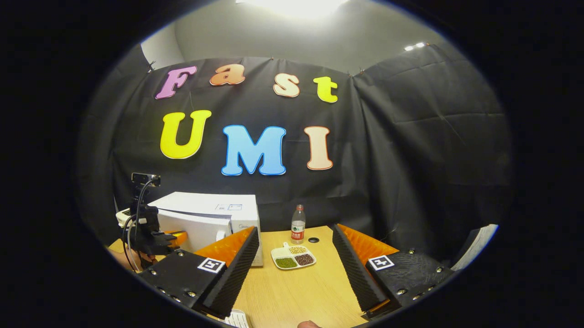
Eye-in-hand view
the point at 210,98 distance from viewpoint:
70.0 centimetres
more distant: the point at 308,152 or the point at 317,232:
The point at 308,152
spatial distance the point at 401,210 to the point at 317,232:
51.3 centimetres
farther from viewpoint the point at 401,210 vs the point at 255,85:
The point at 255,85
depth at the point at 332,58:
105.6 centimetres
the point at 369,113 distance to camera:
88.8 centimetres
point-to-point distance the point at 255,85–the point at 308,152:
60.7 centimetres
